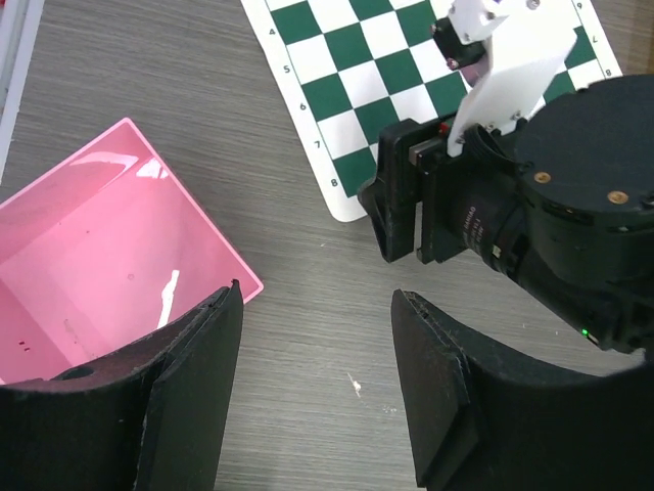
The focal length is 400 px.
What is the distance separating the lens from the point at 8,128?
0.326m

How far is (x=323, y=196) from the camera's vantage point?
0.355 meters

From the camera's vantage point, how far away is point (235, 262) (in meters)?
0.340

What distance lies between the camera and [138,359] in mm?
77

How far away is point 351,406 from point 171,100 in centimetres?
30.6

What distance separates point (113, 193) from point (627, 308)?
35.0cm

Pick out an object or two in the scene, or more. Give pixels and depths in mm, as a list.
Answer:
- bare bench [153,91]: 342 mm
- pink tray [91,265]: 324 mm

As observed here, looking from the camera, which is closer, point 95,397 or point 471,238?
point 95,397

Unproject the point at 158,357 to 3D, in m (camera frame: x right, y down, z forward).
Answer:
(-0.033, 0.021, 0.078)

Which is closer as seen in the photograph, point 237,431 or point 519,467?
point 519,467

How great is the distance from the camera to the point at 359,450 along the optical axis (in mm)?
344

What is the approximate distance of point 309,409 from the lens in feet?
1.119

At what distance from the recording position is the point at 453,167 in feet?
0.711

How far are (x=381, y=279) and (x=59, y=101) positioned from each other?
312 mm

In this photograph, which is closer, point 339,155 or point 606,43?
point 339,155

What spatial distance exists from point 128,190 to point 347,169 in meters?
0.187

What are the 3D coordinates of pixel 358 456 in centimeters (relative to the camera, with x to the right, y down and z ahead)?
(2.6, 18.0, 34.4)

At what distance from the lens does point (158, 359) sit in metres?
0.077
